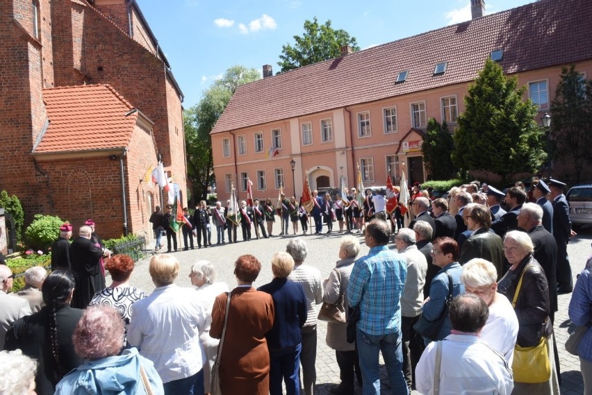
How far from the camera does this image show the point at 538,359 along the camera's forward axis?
3652 mm

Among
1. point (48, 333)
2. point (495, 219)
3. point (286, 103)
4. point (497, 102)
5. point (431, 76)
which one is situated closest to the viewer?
point (48, 333)

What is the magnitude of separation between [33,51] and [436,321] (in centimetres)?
1740

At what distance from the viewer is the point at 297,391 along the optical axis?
168 inches

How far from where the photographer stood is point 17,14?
1609cm

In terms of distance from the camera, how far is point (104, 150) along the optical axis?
53.4 ft

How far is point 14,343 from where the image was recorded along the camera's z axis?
11.0 ft

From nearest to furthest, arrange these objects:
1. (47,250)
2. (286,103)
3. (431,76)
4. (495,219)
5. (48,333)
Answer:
(48,333) → (495,219) → (47,250) → (431,76) → (286,103)

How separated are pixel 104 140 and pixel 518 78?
72.7 ft

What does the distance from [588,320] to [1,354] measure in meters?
3.91

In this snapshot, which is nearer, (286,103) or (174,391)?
(174,391)

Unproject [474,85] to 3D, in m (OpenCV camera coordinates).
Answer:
(9.19, -5.78, 24.30)

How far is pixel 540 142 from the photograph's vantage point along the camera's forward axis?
78.1ft

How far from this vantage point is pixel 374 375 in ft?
13.9

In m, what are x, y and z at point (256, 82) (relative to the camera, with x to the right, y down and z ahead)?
(-3.59, -10.54, 43.25)

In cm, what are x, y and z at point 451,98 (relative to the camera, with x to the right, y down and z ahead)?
(967, -618, 2945)

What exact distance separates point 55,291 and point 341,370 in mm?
2808

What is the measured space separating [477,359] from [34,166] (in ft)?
55.5

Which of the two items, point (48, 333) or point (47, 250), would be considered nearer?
point (48, 333)

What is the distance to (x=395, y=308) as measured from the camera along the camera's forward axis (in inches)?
168

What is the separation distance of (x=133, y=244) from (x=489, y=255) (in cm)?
1247

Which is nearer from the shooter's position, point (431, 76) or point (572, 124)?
point (572, 124)

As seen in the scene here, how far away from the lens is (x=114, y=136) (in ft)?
55.2
